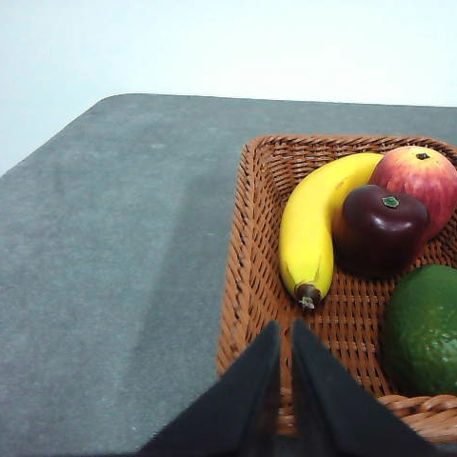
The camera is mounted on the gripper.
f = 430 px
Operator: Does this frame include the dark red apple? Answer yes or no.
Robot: yes
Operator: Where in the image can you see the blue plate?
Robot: not in frame
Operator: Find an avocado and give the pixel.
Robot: 439,329
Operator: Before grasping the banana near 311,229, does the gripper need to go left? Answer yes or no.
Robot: no
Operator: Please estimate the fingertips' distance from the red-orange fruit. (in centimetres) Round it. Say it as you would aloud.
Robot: twenty-two centimetres
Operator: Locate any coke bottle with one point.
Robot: coke bottle not found
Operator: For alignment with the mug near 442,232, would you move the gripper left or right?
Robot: not in view
